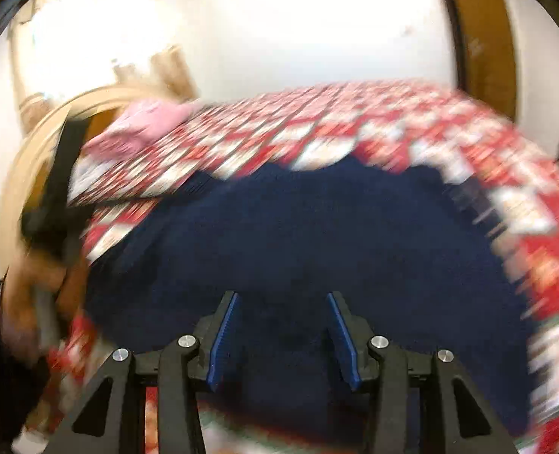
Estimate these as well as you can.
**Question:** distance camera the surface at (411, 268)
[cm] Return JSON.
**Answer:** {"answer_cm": 14.2}

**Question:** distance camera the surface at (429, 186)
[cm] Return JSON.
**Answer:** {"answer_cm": 19.9}

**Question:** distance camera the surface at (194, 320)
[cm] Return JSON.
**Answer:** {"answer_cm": 15.5}

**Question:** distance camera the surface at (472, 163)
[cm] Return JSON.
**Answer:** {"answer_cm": 25.6}

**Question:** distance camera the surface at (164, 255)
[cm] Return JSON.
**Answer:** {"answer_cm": 21.8}

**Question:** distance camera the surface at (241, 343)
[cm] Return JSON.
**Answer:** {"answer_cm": 13.4}

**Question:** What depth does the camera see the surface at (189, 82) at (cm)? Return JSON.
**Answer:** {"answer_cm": 172.5}

